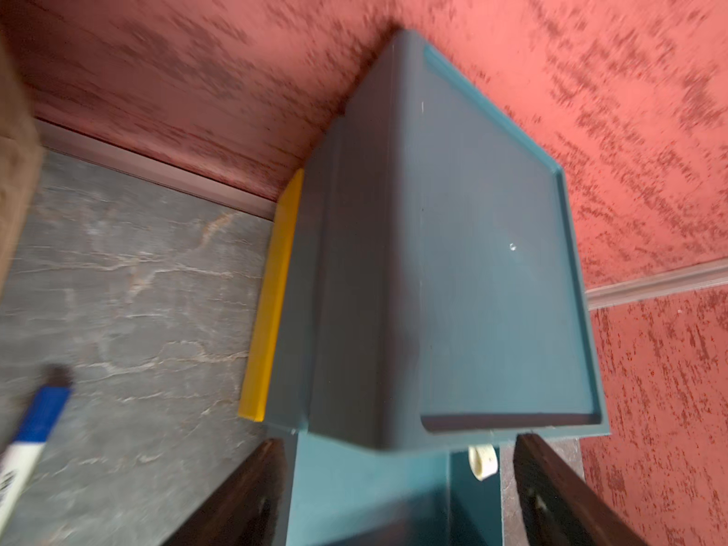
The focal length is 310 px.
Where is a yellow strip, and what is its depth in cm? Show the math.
Position in the image: (273, 296)
Opposite edges: (250, 420), (289, 181)
Size in the image = √((289 - 250)² + (420 - 181)²) = 242 px
True size ≈ 19.9 cm
Depth = focal length · true size / size in the image = 310 · 19.9 / 242 = 25.5 cm
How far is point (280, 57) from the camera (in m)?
0.209
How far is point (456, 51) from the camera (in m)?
0.204
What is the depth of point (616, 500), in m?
0.609
